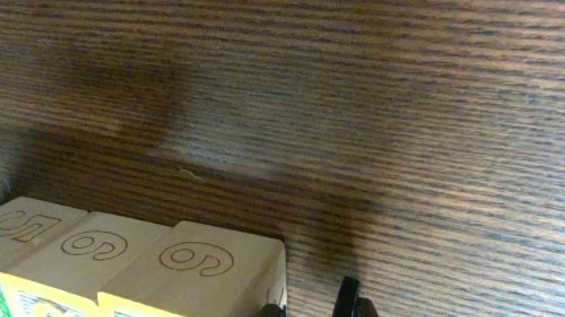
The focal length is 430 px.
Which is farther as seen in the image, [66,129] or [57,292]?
[66,129]

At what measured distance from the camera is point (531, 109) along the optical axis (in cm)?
7.4

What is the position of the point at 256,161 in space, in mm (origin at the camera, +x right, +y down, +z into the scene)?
(-6, 1, 99)

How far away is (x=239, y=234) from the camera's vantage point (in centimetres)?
10.6

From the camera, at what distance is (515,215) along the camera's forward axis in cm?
8.1

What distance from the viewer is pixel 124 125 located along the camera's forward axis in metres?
0.110

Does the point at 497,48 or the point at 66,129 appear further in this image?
the point at 66,129

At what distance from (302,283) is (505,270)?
46 mm

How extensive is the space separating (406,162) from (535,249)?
0.030 m

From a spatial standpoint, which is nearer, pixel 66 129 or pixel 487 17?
pixel 487 17

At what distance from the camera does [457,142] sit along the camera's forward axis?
0.080m

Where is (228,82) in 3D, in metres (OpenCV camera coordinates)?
(-0.012, -0.017, 0.094)

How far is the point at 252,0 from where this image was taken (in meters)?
0.085

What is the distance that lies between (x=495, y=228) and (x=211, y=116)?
2.55 inches

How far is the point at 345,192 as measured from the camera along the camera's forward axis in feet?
0.305

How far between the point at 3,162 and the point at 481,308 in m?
0.141

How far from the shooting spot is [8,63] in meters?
0.117

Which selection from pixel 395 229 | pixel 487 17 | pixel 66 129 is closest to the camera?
pixel 487 17

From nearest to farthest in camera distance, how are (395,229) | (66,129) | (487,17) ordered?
(487,17) → (395,229) → (66,129)

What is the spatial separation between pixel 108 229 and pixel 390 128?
79 millimetres

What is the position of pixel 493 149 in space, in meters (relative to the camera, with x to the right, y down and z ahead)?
(0.039, -0.002, 0.078)

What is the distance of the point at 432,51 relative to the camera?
76mm
